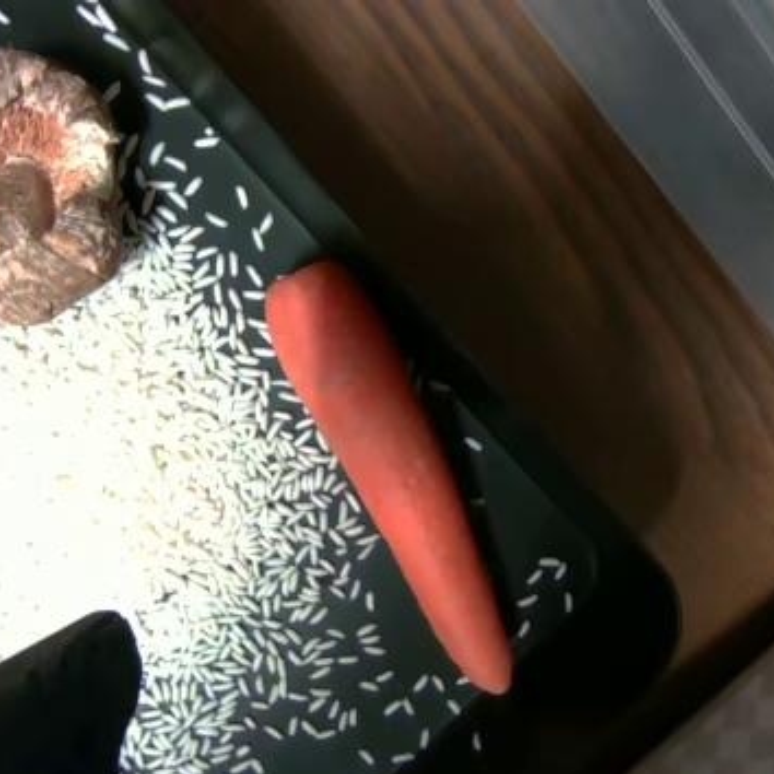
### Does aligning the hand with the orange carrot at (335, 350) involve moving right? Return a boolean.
false

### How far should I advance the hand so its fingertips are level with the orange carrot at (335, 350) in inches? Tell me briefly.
Close to 4 in.

